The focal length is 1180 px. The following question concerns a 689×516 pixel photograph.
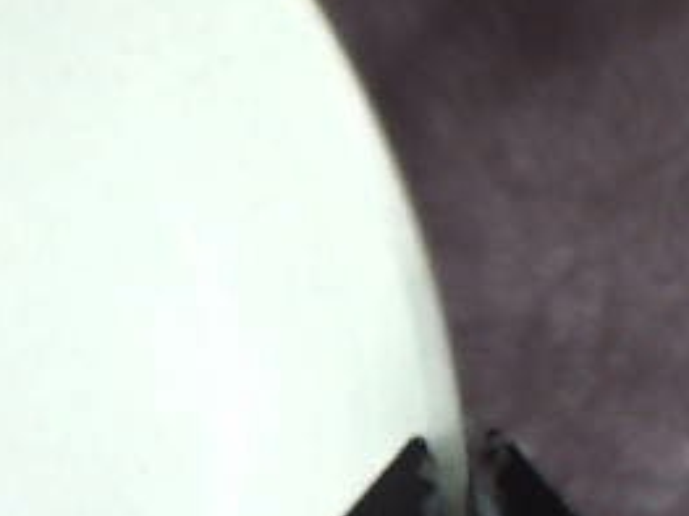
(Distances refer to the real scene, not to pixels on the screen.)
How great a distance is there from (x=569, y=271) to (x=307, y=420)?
51 millimetres

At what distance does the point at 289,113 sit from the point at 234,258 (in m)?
0.02

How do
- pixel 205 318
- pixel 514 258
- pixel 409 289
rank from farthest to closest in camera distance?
pixel 514 258, pixel 205 318, pixel 409 289

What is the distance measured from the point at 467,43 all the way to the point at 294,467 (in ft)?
0.24

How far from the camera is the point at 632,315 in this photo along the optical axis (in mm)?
184

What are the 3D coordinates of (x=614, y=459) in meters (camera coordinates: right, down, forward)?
(0.044, 0.033, 0.189)

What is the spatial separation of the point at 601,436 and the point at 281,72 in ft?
0.26

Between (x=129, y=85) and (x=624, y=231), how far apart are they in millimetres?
78

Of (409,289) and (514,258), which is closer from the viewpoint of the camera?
(409,289)

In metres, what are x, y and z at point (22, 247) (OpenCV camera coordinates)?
(-0.047, -0.002, 0.180)

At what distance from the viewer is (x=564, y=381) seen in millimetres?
190

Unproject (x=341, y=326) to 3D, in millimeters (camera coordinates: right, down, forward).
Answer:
(0, 9, 158)

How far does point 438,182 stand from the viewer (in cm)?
19.3

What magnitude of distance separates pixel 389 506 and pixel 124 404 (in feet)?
0.25

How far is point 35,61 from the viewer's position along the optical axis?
172mm

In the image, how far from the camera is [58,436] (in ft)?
0.60

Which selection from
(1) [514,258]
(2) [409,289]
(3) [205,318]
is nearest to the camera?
(2) [409,289]

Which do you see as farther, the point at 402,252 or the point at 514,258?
the point at 514,258

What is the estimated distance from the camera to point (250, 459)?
0.556 ft

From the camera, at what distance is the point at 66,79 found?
0.17 meters

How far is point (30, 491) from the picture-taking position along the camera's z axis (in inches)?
7.39

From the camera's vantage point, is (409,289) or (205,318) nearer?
(409,289)

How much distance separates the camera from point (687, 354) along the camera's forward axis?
7.14 inches
